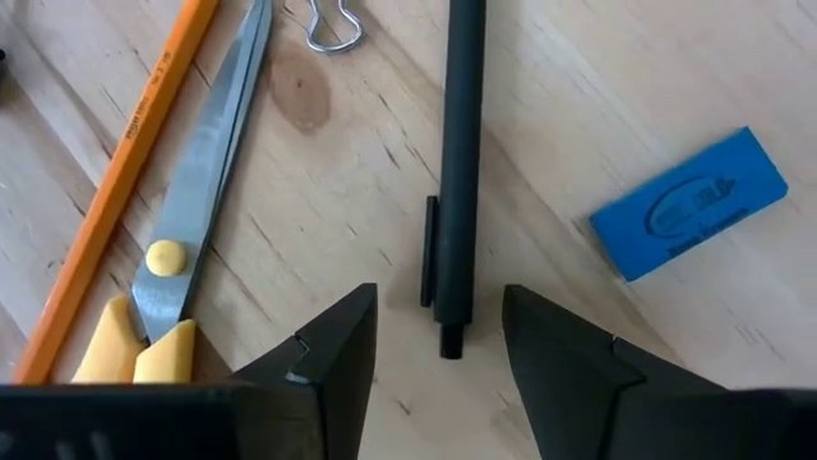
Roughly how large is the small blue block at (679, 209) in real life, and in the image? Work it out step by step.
Real span ≈ 4.6 cm
Opposite edges: (608, 250), (769, 159)
Apparent span = √((769 − 608)² + (250 − 159)²) = 185 px
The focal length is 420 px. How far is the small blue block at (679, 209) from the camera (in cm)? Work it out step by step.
Distance = focal length × real span ÷ apparent span = 420 × 4.6 ÷ 185 = 10.4 cm
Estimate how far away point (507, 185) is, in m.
0.110
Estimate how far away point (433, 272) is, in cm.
11.0
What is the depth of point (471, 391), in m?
0.109
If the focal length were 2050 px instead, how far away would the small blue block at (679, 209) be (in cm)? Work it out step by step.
Distance = focal length × real span ÷ apparent span = 2050 × 4.6 ÷ 185 = 51.0 cm
